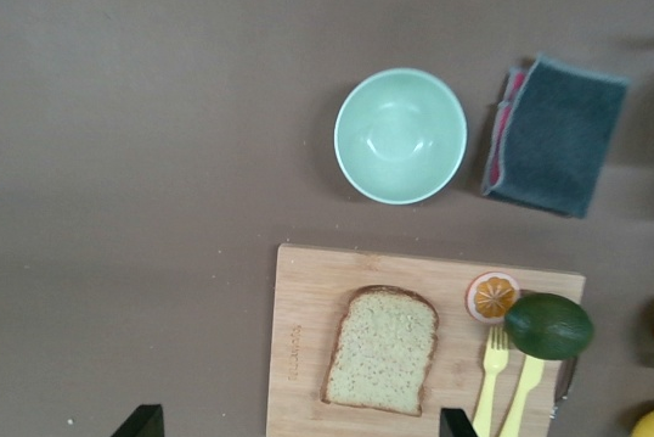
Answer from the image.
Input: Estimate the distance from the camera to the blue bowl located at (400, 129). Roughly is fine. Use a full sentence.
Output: Seen from the camera, the blue bowl located at (400, 129) lies at a depth of 46 cm.
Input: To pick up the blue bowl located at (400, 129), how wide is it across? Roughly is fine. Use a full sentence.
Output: The true width of the blue bowl located at (400, 129) is 12 cm.
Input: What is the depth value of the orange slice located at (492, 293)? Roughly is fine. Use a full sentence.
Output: The orange slice located at (492, 293) has a depth from the camera of 50 cm.
